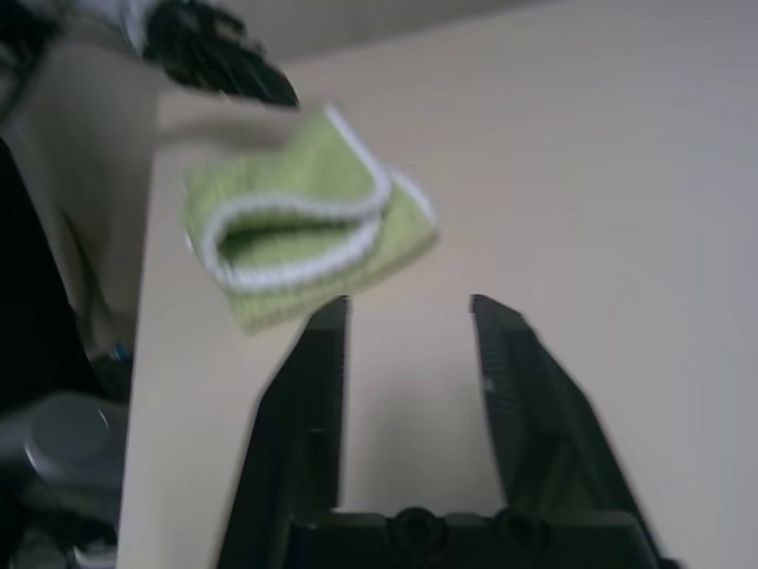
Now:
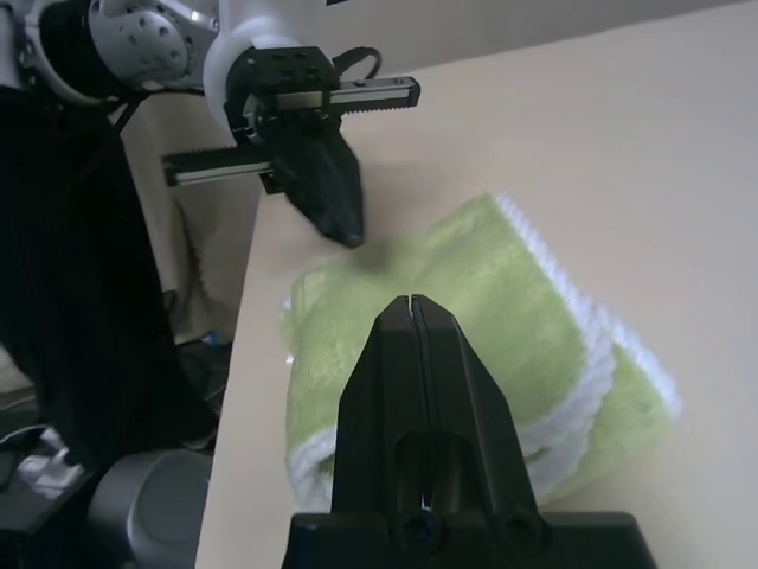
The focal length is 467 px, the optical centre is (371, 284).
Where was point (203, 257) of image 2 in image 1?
[99, 270]
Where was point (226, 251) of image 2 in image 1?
[123, 260]
